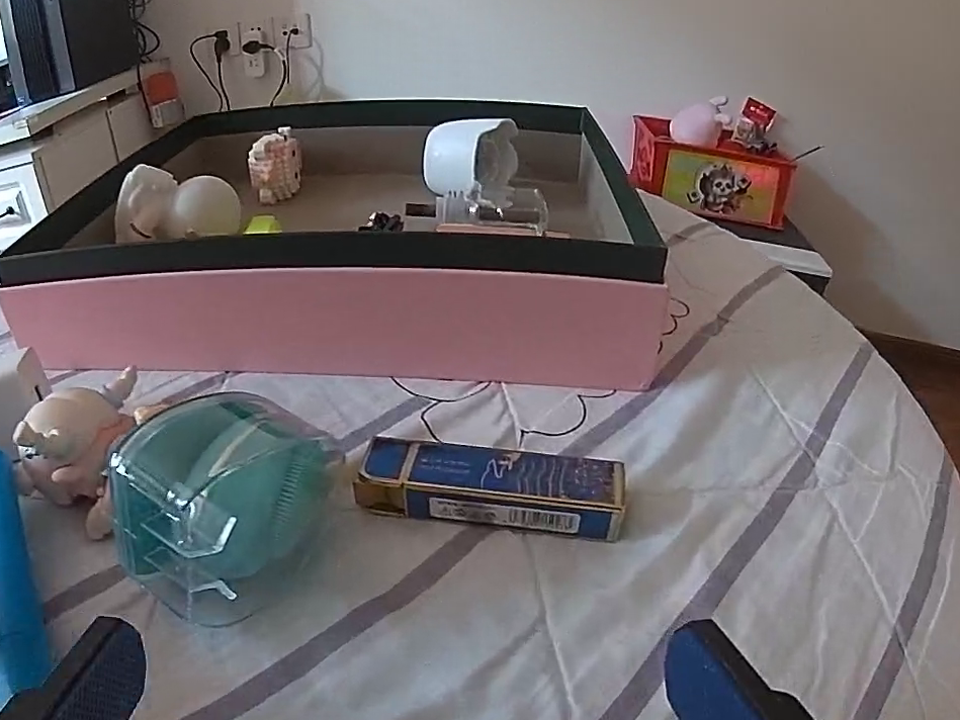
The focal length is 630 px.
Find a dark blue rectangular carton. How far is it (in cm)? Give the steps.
Pixel: (494, 487)
Endpoints: (358, 470), (625, 503)
Apparent size = √((625 − 358)² + (503 − 470)²) = 269 px
Actual size ≈ 8.0 cm
Depth = focal length × actual size / apparent size = 630 × 8.0 / 269 = 18.7 cm
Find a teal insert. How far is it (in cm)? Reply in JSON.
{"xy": [210, 506], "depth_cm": 14.4}
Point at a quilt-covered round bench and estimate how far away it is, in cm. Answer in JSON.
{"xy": [514, 718], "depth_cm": 13.9}
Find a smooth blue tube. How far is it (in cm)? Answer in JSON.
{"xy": [3, 566], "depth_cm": 15.1}
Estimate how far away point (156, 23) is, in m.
1.167
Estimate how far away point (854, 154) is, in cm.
111.9
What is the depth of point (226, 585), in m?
0.150
